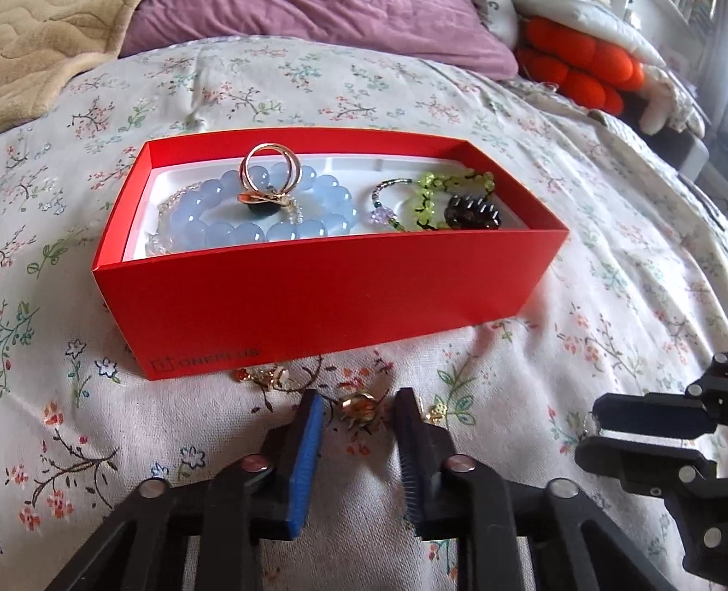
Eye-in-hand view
The camera is separated from pixel (x=518, y=224) by 15 cm.
The camera sees the red bead at (x=242, y=374) at a depth of 12 cm.
Between the flowered bedspread at (x=592, y=282) and the small gold earring at (x=359, y=407), the one closer to the camera is the small gold earring.
In the real scene, the red box at (x=325, y=296) and the red bead at (x=242, y=374) are separated by 5 cm, point to point.
The estimated depth of the purple pillow at (x=315, y=24) from the camera is 45 cm.
In camera coordinates, the tiny gold charm at (x=437, y=410) has a depth of 13 cm.
